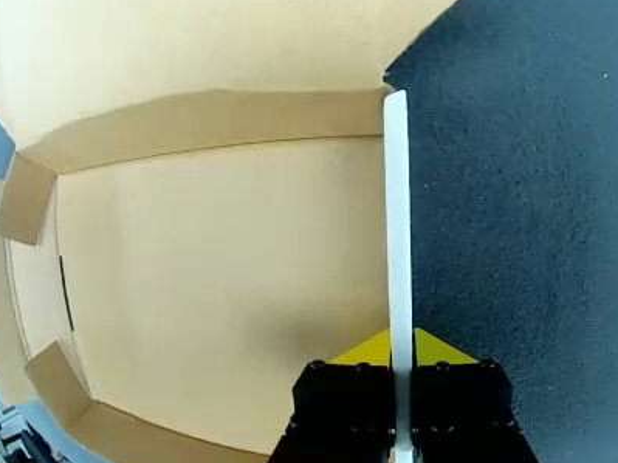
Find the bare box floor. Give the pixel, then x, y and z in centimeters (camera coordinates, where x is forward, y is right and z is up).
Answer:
[222, 276], at (12.3, -3.4, -1.7)

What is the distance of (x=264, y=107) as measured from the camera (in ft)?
0.371

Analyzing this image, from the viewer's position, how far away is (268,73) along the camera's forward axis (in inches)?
4.42

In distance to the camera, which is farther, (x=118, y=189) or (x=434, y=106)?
(x=118, y=189)

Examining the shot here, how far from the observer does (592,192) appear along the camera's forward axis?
0.275 ft

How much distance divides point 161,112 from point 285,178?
0.068m

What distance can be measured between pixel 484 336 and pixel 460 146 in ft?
0.223

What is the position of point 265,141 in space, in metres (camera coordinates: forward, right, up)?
(0.114, -0.017, 0.032)

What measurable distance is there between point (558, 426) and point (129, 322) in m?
0.203

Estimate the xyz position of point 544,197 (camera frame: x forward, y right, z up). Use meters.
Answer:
(0.090, 0.079, 0.011)

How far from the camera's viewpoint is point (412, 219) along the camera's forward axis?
10.3 cm

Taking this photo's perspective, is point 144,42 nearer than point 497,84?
No

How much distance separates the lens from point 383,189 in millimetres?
104

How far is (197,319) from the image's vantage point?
0.128 meters

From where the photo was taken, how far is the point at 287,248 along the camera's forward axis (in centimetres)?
11.4

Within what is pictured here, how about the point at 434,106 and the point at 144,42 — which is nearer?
the point at 434,106

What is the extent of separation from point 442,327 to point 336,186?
61 millimetres

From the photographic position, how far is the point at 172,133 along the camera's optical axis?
124 millimetres
